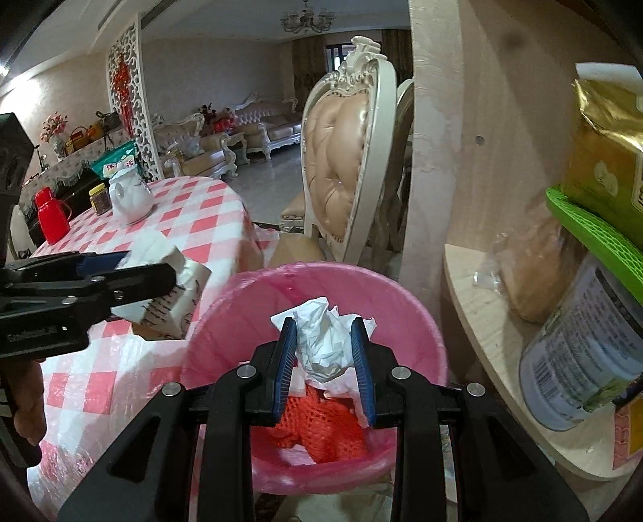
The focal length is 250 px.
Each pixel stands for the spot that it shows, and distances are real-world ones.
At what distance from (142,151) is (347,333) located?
300.2 centimetres

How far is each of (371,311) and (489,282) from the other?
14.5cm

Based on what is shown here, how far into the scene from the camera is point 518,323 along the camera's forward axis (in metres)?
0.18

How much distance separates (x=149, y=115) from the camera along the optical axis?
167.1 cm

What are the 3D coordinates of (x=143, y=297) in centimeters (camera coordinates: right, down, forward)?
(-9.6, 1.7, 10.5)

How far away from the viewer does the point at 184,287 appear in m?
0.13

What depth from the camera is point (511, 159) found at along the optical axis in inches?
7.36

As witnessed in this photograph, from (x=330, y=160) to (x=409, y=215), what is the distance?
0.821ft

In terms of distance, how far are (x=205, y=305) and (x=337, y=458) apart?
240 millimetres

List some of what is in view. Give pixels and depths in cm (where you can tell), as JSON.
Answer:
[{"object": "red jug", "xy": [50, 214]}, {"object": "crumpled white tissue", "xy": [323, 345], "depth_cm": 13.3}, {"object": "white teapot", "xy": [131, 197], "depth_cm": 46.5}, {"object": "pink bin", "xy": [240, 313], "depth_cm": 26.8}]

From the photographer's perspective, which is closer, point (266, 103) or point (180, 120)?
point (180, 120)

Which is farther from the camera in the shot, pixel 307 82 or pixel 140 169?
pixel 307 82

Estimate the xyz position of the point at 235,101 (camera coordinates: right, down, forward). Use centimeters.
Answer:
(-161.2, -298.1, 359.1)

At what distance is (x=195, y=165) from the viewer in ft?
8.04

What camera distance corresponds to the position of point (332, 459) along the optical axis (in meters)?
0.22

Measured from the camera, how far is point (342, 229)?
559 millimetres

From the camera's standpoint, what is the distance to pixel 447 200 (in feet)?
0.91

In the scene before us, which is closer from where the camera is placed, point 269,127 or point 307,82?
point 269,127
